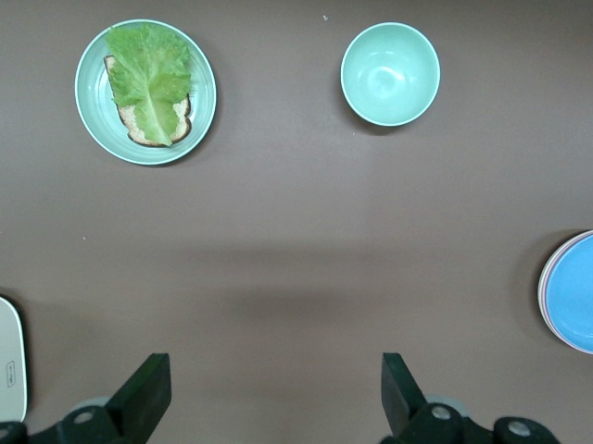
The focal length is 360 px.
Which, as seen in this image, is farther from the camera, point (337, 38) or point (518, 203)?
point (518, 203)

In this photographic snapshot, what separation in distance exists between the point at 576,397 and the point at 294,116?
659mm

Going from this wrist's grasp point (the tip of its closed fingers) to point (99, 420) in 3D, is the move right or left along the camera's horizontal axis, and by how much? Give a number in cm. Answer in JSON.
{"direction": "left", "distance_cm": 4.7}

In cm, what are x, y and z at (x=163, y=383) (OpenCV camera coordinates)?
(-5.5, 6.4, 14.4)

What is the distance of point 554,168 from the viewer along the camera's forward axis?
551 millimetres

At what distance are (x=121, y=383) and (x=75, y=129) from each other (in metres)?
0.411

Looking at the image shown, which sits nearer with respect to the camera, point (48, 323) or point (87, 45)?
point (87, 45)

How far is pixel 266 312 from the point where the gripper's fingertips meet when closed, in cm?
41.8

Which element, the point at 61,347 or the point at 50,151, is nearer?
the point at 50,151

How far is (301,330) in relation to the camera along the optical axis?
577mm

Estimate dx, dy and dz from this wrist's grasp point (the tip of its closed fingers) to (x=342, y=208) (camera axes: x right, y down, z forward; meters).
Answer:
(0.076, -0.089, 0.390)

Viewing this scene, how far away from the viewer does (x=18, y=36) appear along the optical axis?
20.35 inches

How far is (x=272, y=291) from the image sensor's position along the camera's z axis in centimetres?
56.9

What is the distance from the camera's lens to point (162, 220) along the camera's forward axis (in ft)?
1.815

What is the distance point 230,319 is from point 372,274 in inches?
9.33

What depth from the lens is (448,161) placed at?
548 millimetres

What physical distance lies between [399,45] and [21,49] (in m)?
0.545

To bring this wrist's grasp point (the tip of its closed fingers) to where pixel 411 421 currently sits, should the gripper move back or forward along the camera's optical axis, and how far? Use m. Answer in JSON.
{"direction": "back", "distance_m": 0.061}

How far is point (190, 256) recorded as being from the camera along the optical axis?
561 millimetres

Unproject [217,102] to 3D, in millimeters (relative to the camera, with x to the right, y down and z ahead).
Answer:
(-122, -184, 532)

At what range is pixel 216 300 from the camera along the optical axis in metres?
0.570

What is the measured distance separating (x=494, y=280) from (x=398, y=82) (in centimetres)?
34.5

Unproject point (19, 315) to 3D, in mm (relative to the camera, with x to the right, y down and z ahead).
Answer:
(-447, 144, 570)

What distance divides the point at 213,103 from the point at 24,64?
28.5cm

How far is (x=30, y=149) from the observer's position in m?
0.537
